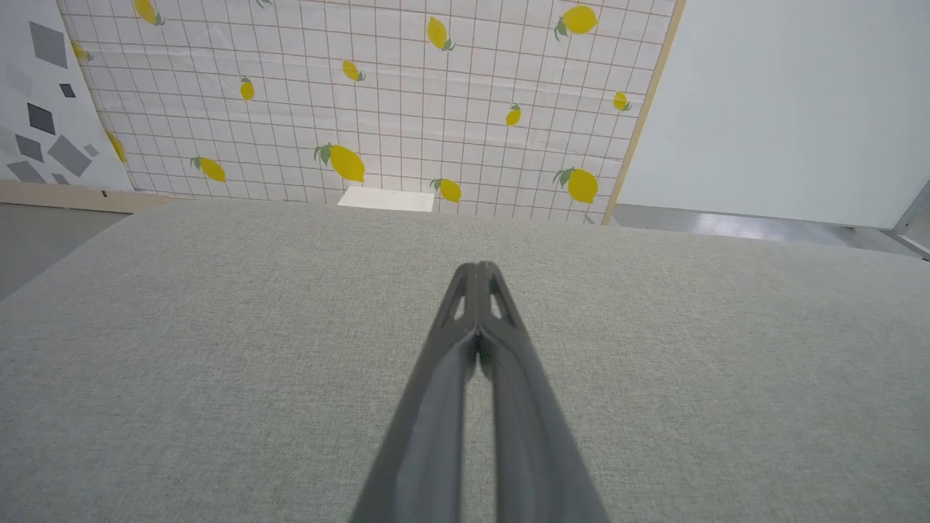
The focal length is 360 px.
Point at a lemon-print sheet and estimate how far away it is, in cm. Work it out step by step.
Location: (279, 99)
Endpoints: (99, 111), (639, 111)
Apparent span = 639 - 99 = 540 px
Real span ≈ 122.3 cm
Distance = focal length * real span / apparent span = 360 * 122.3 / 540 = 81.5 cm
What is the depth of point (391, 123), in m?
0.806
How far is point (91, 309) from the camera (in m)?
0.240
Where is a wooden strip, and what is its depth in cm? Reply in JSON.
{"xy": [660, 66], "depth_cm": 73.3}
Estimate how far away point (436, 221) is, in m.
0.377
